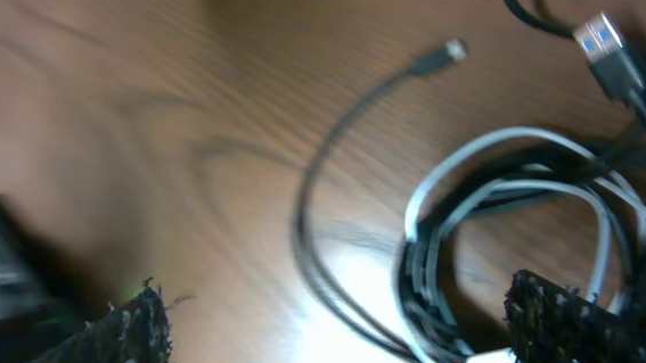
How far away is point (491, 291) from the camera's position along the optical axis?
19.0 cm

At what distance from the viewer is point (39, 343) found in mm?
277

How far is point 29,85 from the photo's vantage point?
0.394 meters

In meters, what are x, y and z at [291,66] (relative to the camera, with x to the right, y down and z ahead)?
(-0.022, -0.079, 0.253)

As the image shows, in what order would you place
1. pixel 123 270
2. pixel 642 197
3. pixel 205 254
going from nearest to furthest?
pixel 642 197 → pixel 205 254 → pixel 123 270

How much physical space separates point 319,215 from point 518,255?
114mm

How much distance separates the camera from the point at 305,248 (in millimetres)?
238

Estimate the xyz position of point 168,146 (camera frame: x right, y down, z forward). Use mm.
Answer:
(-125, -29, 298)

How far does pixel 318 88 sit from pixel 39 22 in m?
0.355

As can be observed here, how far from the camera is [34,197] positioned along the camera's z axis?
0.375 m

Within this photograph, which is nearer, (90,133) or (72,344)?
(72,344)

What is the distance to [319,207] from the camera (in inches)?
9.29

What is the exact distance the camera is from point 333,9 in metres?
0.243

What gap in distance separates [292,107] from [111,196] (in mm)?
191

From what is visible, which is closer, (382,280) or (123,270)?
(382,280)

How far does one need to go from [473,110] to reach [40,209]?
407 mm

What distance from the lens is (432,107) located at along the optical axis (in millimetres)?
210

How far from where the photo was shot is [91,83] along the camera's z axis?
0.348 m

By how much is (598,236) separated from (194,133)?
0.265 m

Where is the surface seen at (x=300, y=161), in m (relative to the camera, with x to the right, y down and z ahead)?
(-0.015, -0.014, 0.245)

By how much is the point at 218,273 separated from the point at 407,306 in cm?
13.9

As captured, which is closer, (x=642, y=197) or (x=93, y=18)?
(x=642, y=197)

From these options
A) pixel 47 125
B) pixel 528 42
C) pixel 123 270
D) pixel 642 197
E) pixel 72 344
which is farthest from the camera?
pixel 47 125
